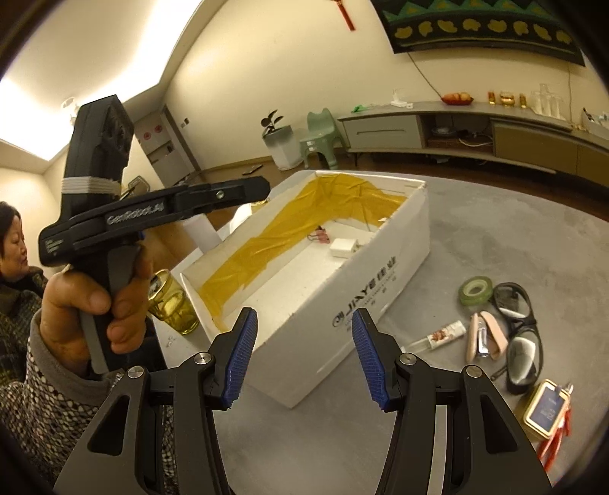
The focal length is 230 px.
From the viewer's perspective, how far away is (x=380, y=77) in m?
1.355

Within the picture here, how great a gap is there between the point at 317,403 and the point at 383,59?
197.1cm

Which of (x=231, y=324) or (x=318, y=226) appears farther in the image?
(x=318, y=226)

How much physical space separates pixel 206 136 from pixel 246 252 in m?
4.352

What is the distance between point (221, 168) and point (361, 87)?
10.922ft

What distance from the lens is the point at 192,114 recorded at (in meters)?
3.535

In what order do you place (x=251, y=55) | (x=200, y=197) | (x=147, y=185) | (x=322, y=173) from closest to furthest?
(x=200, y=197) < (x=322, y=173) < (x=251, y=55) < (x=147, y=185)

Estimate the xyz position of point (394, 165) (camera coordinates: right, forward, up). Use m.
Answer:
(0.709, 1.606, 0.661)

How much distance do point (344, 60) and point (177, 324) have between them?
2.071 m

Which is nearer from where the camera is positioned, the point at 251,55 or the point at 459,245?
the point at 459,245

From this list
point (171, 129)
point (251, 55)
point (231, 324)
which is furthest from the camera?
point (171, 129)

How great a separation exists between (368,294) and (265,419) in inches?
7.71

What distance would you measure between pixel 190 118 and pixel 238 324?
4.948 m

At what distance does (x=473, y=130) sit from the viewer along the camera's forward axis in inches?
44.54

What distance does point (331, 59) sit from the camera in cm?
147.4

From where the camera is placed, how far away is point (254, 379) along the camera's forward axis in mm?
174

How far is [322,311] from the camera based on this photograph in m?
0.202

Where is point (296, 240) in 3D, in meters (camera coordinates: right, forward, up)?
(-0.009, 0.446, 0.023)

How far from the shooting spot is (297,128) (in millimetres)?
2322

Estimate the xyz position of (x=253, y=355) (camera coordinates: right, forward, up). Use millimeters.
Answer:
(-37, 167, -79)

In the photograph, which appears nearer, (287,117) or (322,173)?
(322,173)

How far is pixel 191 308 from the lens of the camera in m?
0.408

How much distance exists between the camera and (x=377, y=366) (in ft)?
0.247
